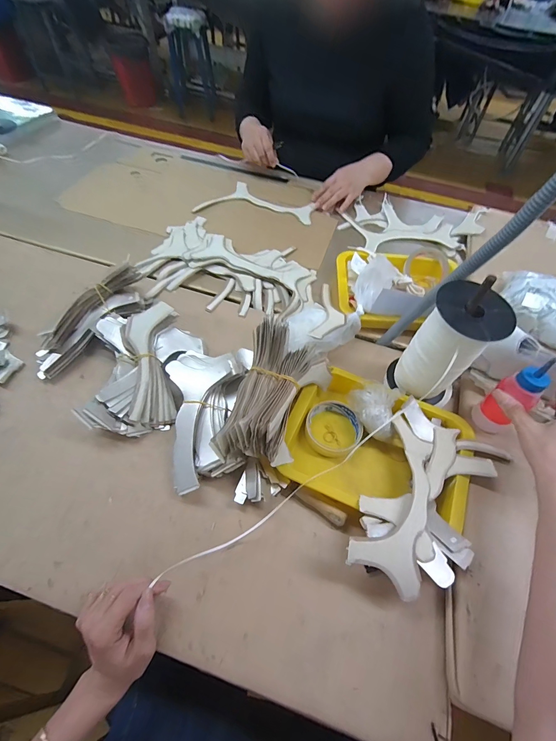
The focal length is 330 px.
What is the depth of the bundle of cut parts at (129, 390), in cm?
48.6
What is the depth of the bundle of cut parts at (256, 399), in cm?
45.7
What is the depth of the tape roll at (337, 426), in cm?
49.3
